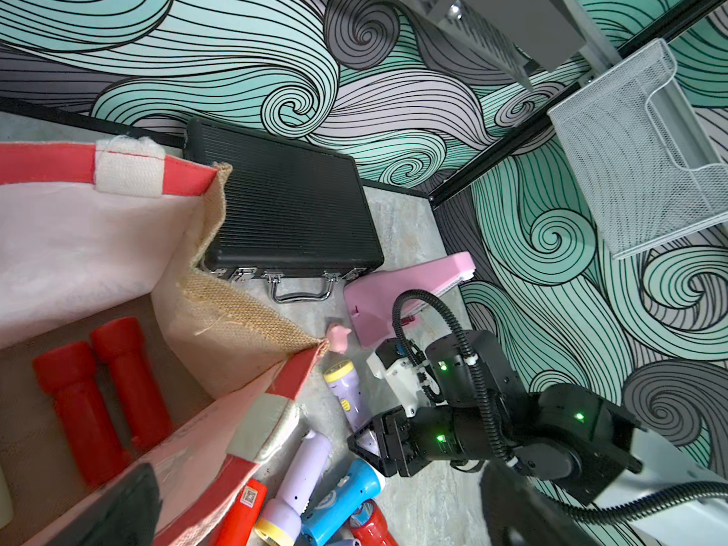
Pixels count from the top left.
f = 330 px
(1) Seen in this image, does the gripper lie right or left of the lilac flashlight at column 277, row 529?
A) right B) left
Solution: A) right
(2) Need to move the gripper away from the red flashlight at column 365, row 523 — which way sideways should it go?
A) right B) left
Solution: B) left
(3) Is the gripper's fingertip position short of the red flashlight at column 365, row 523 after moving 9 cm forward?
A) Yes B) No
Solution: A) Yes
